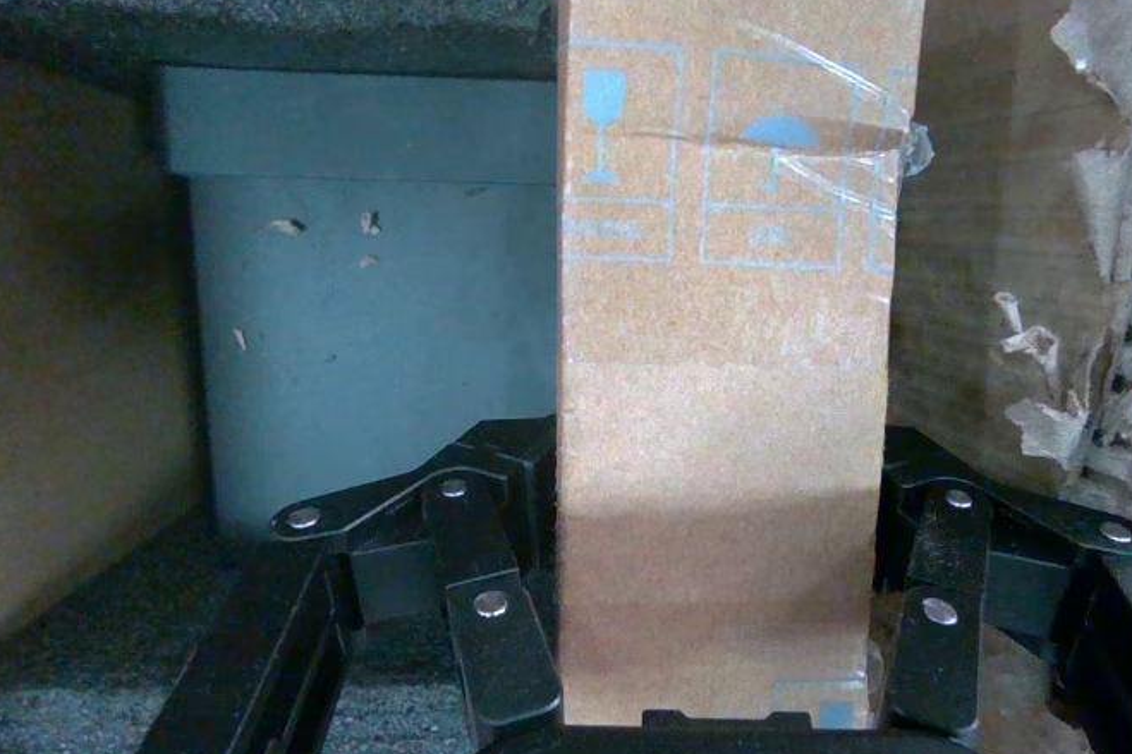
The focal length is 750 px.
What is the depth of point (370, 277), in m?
0.332
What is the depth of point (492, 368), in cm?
34.5
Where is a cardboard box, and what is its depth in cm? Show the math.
Pixel: (739, 55)
Opposite edges: (563, 338), (886, 339)
Size in pixels = √((886 - 563)² + (339 - 338)²) = 323 px
True size ≈ 5.2 cm
Depth = focal length × true size / size in pixels = 750 × 5.2 / 323 = 12.1 cm
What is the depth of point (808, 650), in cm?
12.6
